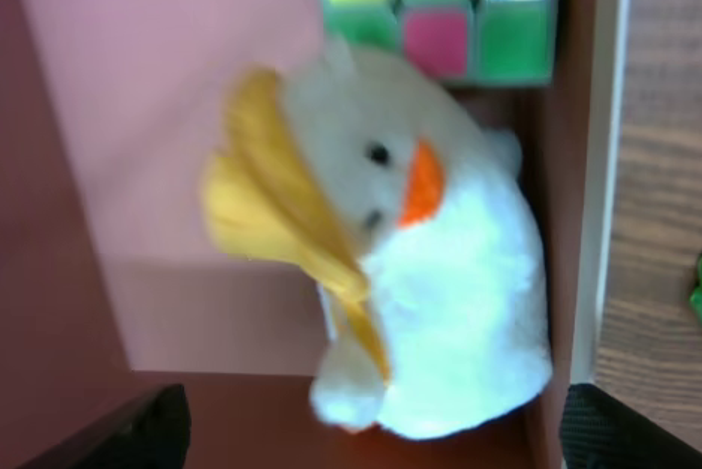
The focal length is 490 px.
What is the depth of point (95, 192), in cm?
21.2
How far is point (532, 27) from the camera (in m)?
0.112
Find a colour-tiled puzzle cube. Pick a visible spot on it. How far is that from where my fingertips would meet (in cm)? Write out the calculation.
Where the fingertips would meet: pixel (366, 412), depth ≈ 9.5 cm
Colour-tiled puzzle cube: pixel (463, 17), depth ≈ 11.3 cm
Forward = object depth − fingertip depth = 11.3 − 9.5 = 1.8 cm
Right of the fingertips ≈ 2.3 cm
Down from the fingertips ≈ -8.5 cm
Distance = √(forward² + right² + down²) = √(1.8² + 2.3² + (-8.5)²) = 9.0 cm
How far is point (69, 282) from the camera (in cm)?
20.6
